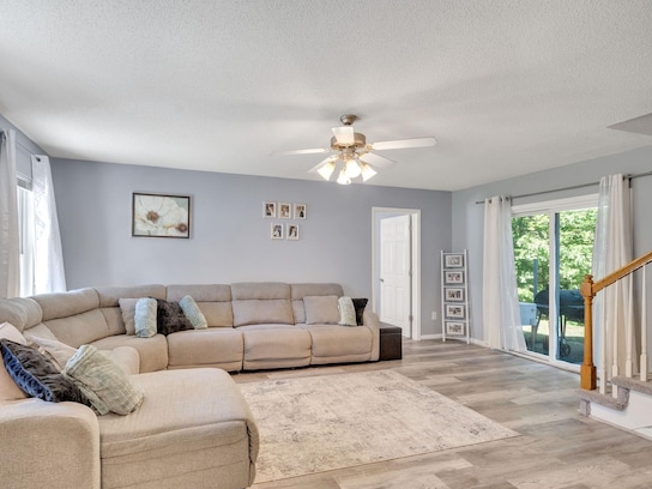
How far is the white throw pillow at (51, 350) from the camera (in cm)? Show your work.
Endpoints: (25, 335), (66, 363)
Actual size: about 30.5 cm
Size in pixels = sqrt((66 - 25)^2 + (363 - 335)^2) = 50 px
Focal length: about 340 px
Depth = focal length * actual size / size in pixels = 340 * 30.5 / 50 = 207.4 cm
